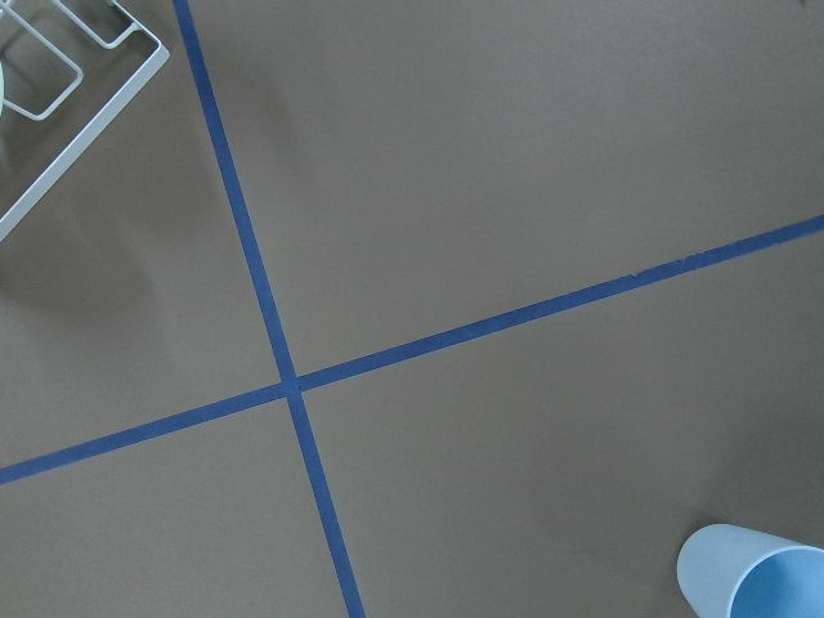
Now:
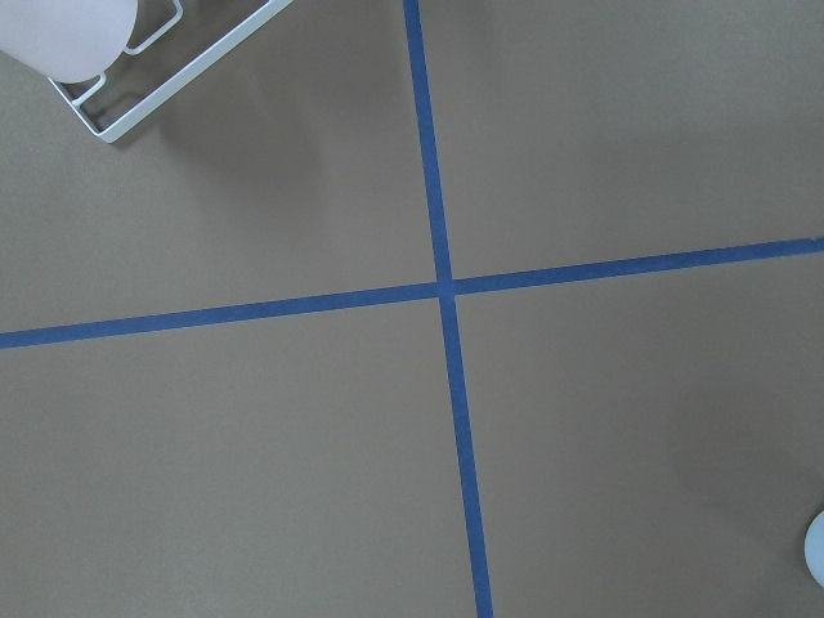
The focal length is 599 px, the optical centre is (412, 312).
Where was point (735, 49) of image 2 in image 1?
[529, 108]
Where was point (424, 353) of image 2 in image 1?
[280, 454]
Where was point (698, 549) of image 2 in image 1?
[577, 597]
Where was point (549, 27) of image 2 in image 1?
[349, 118]
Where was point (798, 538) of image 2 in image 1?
[670, 569]
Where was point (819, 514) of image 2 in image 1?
[686, 541]
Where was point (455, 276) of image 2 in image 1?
[298, 373]
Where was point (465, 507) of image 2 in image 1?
[345, 599]
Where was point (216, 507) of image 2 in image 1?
out of view
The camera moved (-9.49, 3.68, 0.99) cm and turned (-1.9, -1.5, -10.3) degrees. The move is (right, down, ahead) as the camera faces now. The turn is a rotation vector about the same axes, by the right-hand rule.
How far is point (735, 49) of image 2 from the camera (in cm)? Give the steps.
Match in image 1: (529, 108)
Lens distortion: small
Without the rotation = (529, 108) rotated by (1.9, 1.5, 10.3) degrees = (584, 111)
Shift in x = 584 - 735 = -151 px
Pixels from centre = 584 - 412 = 172 px
Depth = (focal length * move right - pixels from centre * move ahead) / shift = (599 * (-9.49) - 172 * 0.99) / (-151) = (-5684.51 - 170.28) / (-151) = -5854.79 / (-151) = 38.8 cm
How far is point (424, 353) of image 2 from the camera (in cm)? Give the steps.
Match in image 1: (280, 454)
Lens distortion: small
Without the rotation = (280, 454) rotated by (1.9, 1.5, 10.3) degrees = (276, 408)
Shift in x = 276 - 424 = -148 px
Pixels from centre = 276 - 412 = -136 px
Depth = (focal length * move right - pixels from centre * move ahead) / shift = (599 * (-9.49) - (-136) * 0.99) / (-148) = (-5684.51 - (-134.64)) / (-148) = -5549.87 / (-148) = 37.5 cm
